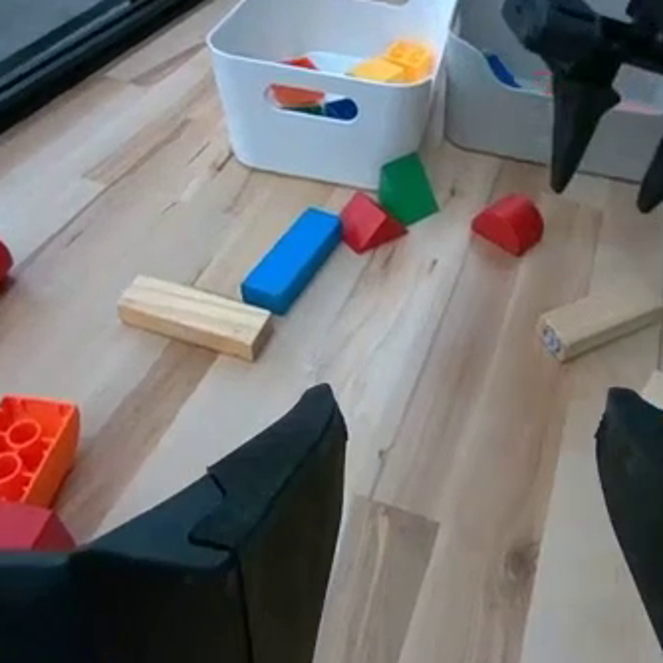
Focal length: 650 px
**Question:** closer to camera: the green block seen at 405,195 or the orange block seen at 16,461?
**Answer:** orange block

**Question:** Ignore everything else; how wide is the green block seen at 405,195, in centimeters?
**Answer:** 3.5

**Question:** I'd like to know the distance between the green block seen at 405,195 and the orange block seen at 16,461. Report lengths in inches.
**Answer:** 10.1

